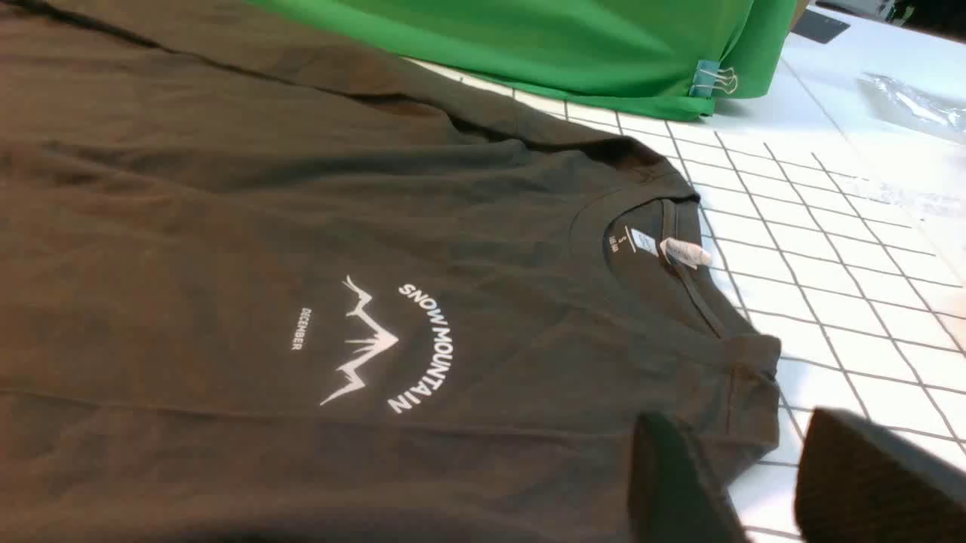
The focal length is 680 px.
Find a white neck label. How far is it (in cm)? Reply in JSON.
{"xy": [683, 253], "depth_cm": 44.0}
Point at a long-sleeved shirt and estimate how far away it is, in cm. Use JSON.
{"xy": [227, 227], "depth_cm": 37.4}
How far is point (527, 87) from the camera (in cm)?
63.9
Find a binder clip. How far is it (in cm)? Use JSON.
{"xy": [712, 75], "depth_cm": 63.6}
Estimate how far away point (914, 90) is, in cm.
83.4
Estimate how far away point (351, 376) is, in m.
0.308
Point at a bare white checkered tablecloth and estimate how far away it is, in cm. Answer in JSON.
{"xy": [830, 286], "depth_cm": 45.5}
